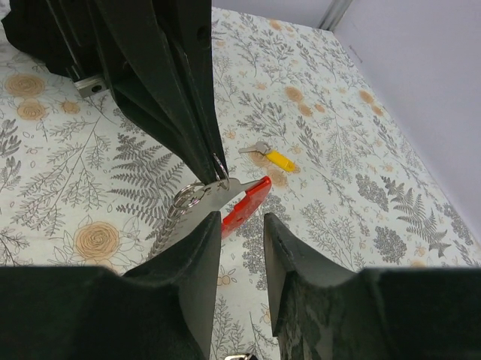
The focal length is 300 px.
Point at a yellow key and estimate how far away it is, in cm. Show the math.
Position in the image: (274, 157)
Opposite edges: (269, 153), (294, 169)
Apparent size = √((294 − 269)² + (169 − 153)²) = 30 px
Physical size ≈ 4.4 cm
Distance = focal length × physical size ÷ apparent size = 300 × 4.4 ÷ 30 = 44.0 cm
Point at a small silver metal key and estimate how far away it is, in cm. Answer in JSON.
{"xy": [261, 146], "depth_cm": 42.8}
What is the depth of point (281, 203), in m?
0.39
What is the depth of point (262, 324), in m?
0.30
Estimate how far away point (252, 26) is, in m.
0.61
